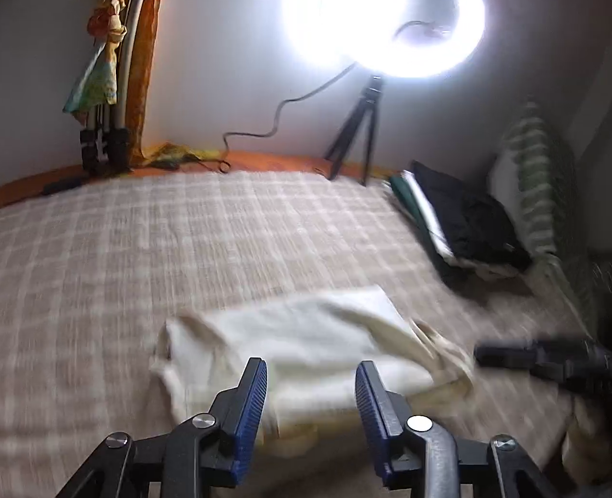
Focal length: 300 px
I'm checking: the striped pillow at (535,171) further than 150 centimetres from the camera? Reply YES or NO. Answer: NO.
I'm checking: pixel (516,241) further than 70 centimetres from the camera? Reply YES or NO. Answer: NO.
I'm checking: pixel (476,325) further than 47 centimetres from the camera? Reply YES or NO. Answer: NO.
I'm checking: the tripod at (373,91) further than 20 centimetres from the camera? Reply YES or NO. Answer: YES.
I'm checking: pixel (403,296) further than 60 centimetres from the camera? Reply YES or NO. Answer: NO.
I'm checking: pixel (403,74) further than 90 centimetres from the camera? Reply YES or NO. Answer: NO.
